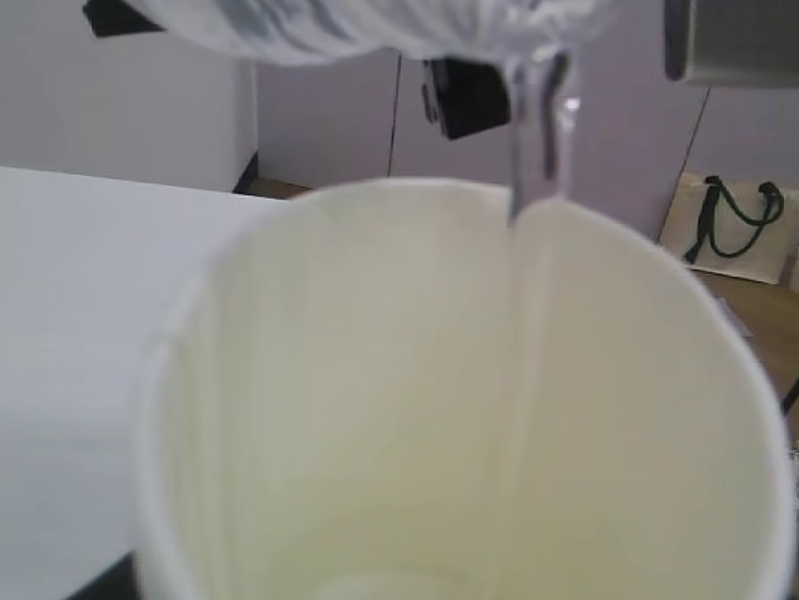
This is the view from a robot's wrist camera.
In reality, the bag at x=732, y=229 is 1.2 feet wide.
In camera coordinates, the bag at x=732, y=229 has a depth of 7.1 feet.
